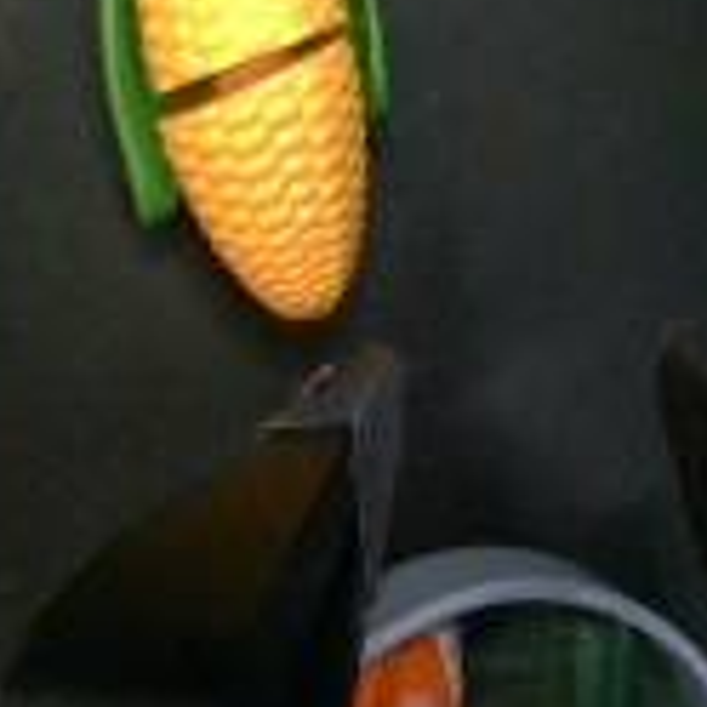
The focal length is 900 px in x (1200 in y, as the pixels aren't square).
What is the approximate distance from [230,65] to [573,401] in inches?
3.79

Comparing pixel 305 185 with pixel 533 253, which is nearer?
pixel 305 185

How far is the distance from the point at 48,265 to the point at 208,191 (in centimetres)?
3.8

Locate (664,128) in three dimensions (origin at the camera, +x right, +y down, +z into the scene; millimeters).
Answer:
(74, -40, 204)

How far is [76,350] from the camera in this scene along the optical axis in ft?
0.618

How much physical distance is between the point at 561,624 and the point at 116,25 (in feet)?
0.394

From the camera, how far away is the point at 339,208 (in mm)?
171

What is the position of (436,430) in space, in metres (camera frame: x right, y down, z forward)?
(0.019, 0.013, 0.199)

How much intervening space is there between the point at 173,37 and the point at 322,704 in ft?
0.306

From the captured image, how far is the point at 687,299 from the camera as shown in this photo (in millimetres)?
208

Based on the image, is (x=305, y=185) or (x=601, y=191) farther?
(x=601, y=191)

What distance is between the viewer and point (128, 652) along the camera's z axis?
7.8 cm

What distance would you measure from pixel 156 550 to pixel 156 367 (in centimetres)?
10.2

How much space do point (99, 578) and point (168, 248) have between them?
109 millimetres

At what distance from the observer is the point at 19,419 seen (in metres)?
0.187

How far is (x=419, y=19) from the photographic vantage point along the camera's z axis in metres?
0.193

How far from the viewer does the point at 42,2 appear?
18.3 cm

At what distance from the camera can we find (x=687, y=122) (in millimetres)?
205

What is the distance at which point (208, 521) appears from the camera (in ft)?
0.315

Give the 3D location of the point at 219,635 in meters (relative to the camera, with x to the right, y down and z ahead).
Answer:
(-0.011, 0.018, 0.079)
